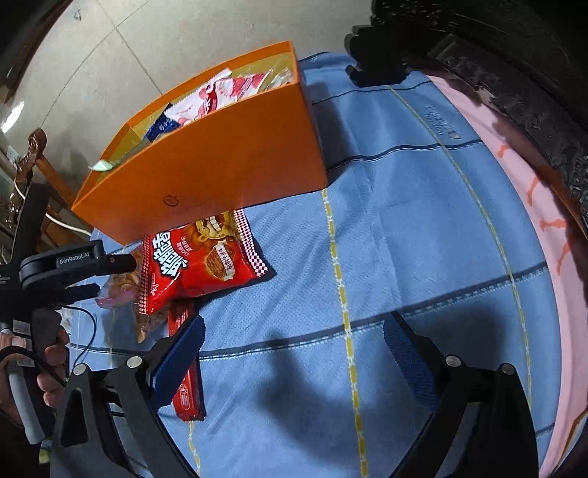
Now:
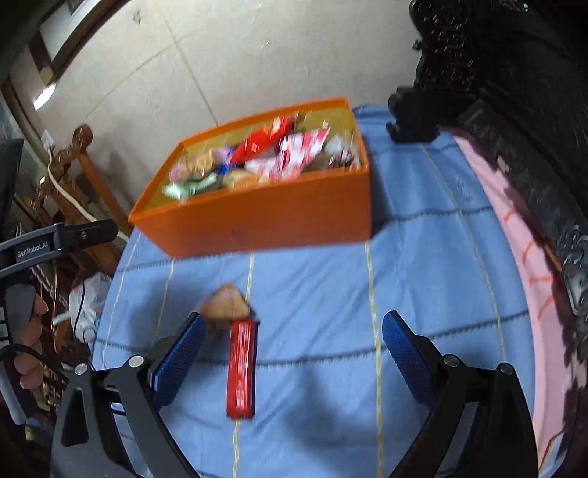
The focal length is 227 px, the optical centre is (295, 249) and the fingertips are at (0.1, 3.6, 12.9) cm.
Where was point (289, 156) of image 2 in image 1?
[216, 101]
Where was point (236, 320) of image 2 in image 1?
[175, 299]
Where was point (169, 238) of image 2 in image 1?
[110, 220]
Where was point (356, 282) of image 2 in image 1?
[313, 238]
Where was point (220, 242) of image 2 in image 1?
[160, 214]
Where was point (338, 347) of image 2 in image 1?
[296, 326]
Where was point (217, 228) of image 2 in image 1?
[149, 197]
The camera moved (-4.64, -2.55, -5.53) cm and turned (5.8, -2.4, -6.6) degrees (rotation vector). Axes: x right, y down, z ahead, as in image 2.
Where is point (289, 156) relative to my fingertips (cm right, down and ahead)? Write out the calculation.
In image 1: (216, 101)
Lens distortion: too large to triangulate
Depth ≈ 25.2 cm
Right of the camera ≈ -0.7 cm
Down from the camera ≈ -11.0 cm
From the fingertips = (right, down, depth) - fingertips = (-0.7, -11.0, 25.2) - (0.1, 3.6, 12.9) = (-0.8, -14.6, 12.3) cm
Between the fingers? no
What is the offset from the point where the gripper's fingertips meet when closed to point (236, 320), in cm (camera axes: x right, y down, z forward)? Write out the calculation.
In image 1: (175, 299)
Lens distortion: too large to triangulate
Depth ≈ 25.0 cm
Right of the camera ≈ -6.8 cm
Down from the camera ≈ 8.2 cm
From the fingertips = (right, down, depth) - fingertips = (-6.8, 8.2, 25.0) - (0.1, 3.6, 12.9) = (-6.9, 4.6, 12.1) cm
Between the fingers? no
